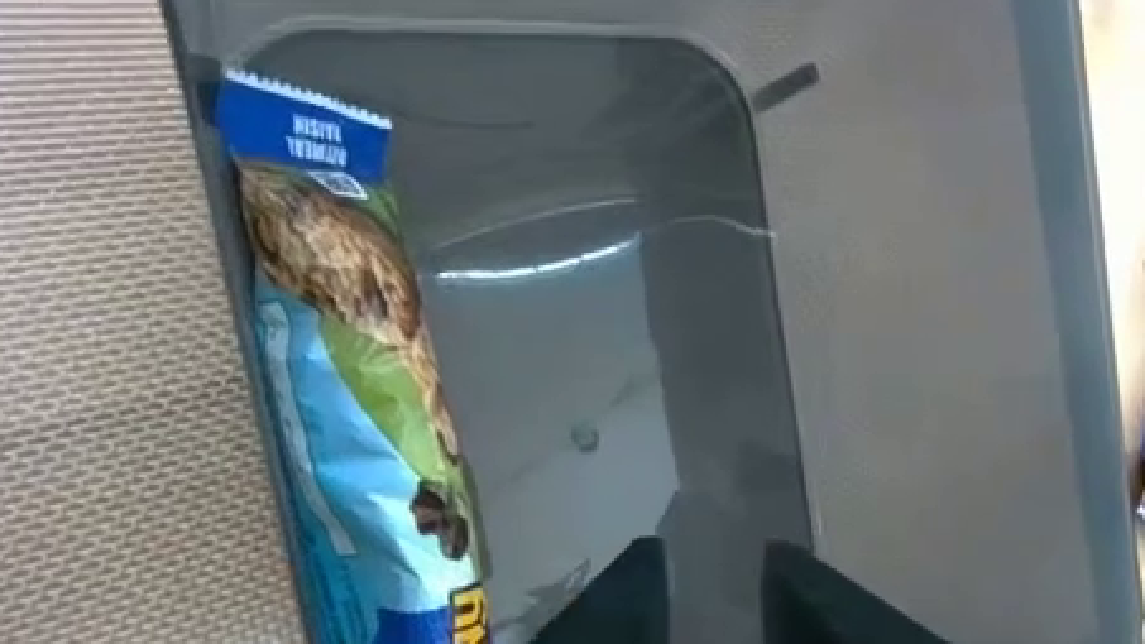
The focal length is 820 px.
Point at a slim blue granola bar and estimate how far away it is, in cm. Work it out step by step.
Location: (372, 465)
Edge pixels: (275, 415), (439, 385)
Span in pixels = √((439 - 275)² + (415 - 385)²) = 167 px
Real span ≈ 2.7 cm
Distance from the camera = focal length × real span / span in pixels = 820 × 2.7 / 167 = 13.3 cm
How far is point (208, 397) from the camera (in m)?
0.15
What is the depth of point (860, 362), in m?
0.23
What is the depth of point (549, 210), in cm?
17.9
